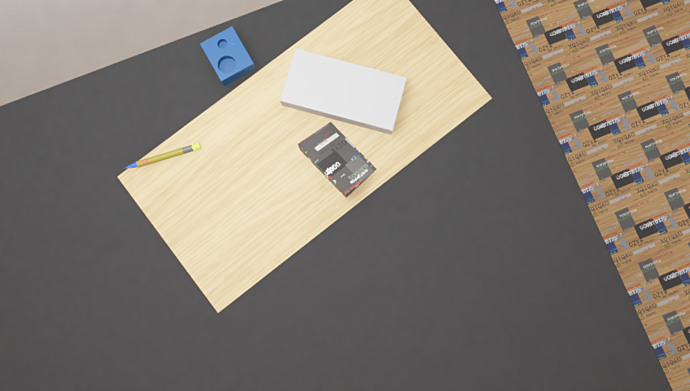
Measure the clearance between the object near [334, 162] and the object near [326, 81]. 0.4 centimetres
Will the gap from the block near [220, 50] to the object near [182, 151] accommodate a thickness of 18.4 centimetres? no
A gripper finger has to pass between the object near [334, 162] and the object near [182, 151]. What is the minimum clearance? 15.0 centimetres
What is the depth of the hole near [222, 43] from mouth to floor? 0.9 centimetres
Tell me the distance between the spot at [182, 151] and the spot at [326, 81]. 24.2 centimetres
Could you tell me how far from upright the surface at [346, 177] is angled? 57 deg
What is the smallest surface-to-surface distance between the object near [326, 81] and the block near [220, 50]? 5.5 centimetres
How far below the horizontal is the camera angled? 82 deg
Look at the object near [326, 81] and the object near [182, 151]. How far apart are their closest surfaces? 13.8 centimetres
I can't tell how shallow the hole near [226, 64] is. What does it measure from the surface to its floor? 1.2 centimetres
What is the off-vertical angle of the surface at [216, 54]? 89 deg
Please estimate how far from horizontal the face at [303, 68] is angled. 0 deg
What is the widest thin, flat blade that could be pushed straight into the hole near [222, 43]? 1.6 centimetres
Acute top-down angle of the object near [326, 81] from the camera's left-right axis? 15 deg
